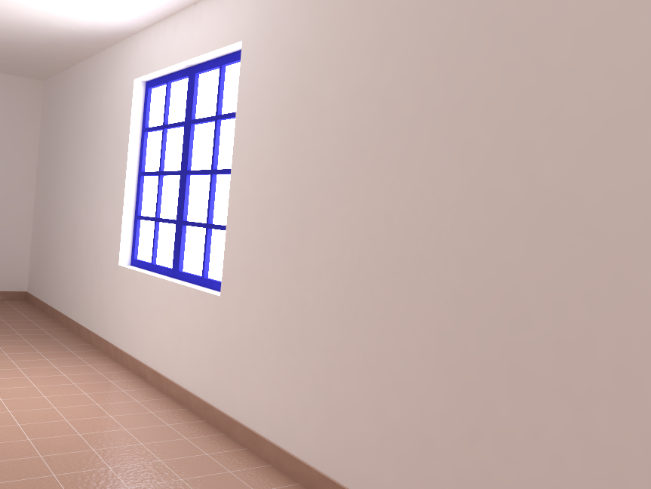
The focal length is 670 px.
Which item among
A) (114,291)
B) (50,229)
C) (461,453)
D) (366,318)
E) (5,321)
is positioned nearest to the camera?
(461,453)

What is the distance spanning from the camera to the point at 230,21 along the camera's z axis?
383 centimetres

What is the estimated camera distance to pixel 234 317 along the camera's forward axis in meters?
3.59

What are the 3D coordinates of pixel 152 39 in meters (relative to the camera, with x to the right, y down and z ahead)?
(-1.26, -1.49, 4.82)

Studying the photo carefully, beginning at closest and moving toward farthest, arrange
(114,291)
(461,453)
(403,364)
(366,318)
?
1. (461,453)
2. (403,364)
3. (366,318)
4. (114,291)

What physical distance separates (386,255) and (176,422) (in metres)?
1.77

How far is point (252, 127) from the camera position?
3.55 m

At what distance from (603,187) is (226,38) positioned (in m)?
2.59

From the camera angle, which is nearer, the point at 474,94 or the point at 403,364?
the point at 474,94

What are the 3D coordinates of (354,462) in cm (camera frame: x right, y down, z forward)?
(12, 88, 272)

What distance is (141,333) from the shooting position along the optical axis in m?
4.67

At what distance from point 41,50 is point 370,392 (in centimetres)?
489

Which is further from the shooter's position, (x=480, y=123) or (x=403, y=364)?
(x=403, y=364)

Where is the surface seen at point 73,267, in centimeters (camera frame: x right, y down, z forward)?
(-232, 21, 611)

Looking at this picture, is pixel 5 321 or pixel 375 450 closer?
pixel 375 450

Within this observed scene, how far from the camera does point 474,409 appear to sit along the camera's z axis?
7.34 feet

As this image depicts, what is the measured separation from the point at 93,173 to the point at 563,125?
15.3ft

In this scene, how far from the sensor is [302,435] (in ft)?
9.92

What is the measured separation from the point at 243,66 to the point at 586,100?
85.7 inches

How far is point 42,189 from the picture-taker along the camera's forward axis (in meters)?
7.25

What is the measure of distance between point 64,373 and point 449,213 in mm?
3216

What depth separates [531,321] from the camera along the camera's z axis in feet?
6.81

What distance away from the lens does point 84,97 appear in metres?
6.16
